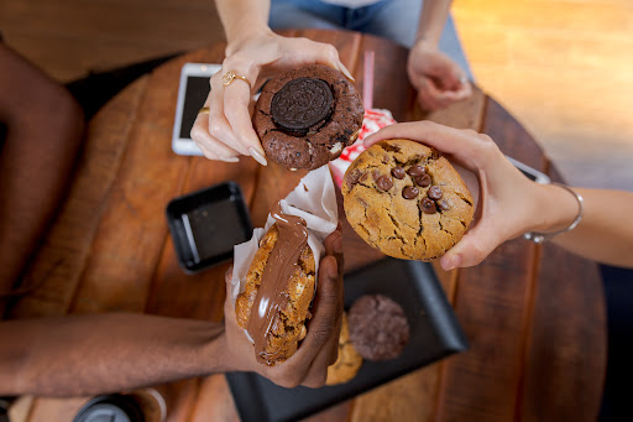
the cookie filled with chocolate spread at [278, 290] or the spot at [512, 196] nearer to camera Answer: Closer: the cookie filled with chocolate spread at [278, 290]
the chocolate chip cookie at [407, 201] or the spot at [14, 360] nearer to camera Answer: Closer: the chocolate chip cookie at [407, 201]
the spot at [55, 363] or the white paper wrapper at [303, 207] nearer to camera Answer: Closer: the white paper wrapper at [303, 207]
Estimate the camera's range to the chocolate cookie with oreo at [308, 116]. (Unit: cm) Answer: The depth is 31.0 cm.
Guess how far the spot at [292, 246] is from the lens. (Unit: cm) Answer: Roughly 30.5 cm.
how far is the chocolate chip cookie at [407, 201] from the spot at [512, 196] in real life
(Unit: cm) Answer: Straight line: 9.1 cm.
